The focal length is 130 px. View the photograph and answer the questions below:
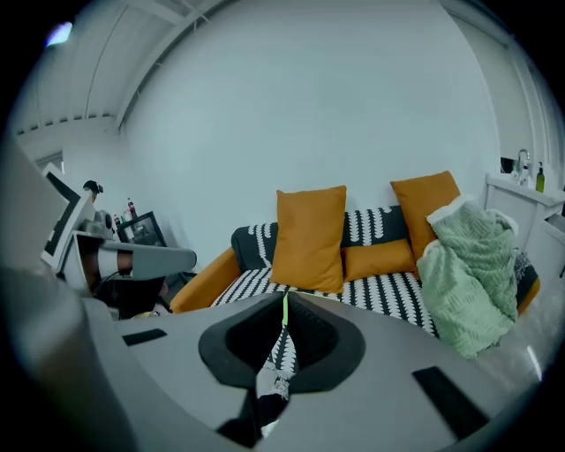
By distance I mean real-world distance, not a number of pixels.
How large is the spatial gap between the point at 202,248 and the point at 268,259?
869 millimetres

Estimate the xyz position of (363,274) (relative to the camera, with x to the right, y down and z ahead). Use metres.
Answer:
(0.381, 0.233, 0.568)

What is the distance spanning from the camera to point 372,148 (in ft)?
1.838

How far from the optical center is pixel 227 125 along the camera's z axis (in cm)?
73.5

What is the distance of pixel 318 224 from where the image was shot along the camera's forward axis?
0.596 meters

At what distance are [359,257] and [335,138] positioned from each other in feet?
2.053

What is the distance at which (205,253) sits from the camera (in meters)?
1.317

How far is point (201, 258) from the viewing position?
4.534 feet

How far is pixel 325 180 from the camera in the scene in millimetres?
703

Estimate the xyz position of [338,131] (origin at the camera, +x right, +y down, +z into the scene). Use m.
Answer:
(0.283, -0.497, 0.583)

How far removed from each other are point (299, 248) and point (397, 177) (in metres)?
0.657

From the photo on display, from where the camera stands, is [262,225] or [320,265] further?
[262,225]

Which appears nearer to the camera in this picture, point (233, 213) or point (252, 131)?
point (252, 131)

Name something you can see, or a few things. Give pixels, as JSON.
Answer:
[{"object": "book", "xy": [284, 310]}]

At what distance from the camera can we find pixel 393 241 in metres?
0.586

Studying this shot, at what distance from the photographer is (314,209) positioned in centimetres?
61.0

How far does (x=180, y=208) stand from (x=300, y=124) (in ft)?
4.433
